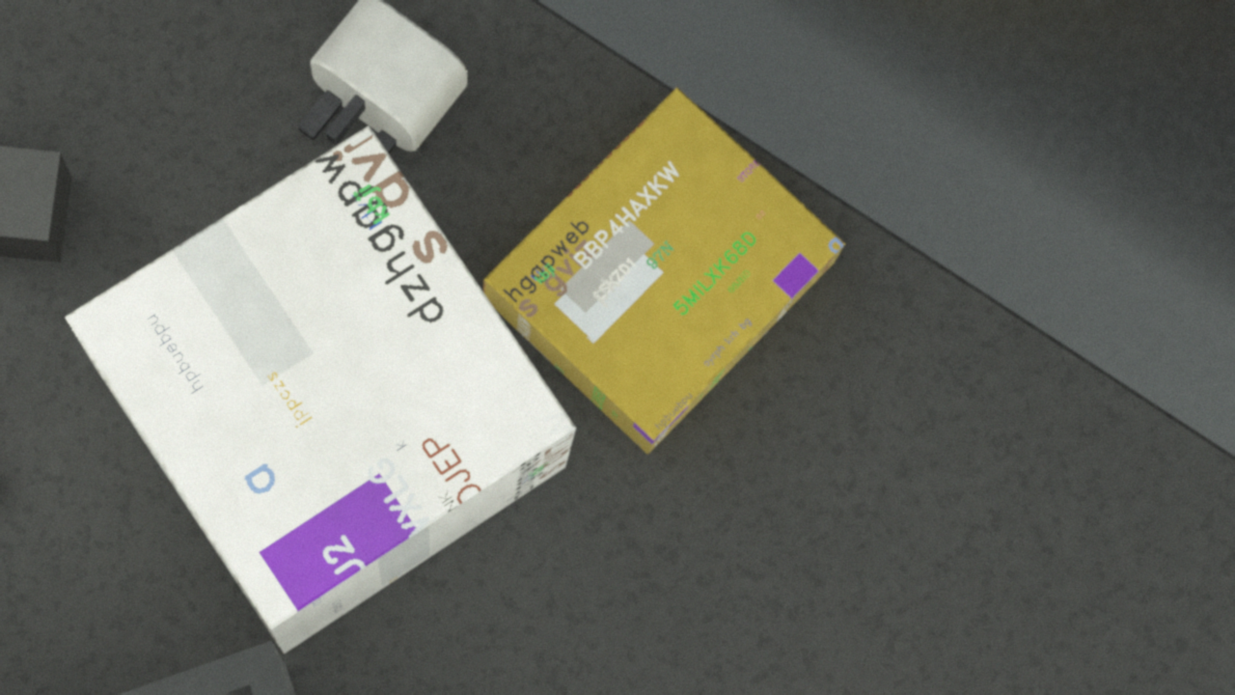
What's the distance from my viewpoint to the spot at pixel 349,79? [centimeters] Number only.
86.9
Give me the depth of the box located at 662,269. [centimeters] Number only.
86.9
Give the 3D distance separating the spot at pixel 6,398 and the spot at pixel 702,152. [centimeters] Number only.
23.4
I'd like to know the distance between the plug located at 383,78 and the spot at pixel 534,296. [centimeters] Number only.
8.4
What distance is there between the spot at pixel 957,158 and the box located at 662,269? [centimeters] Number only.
12.1
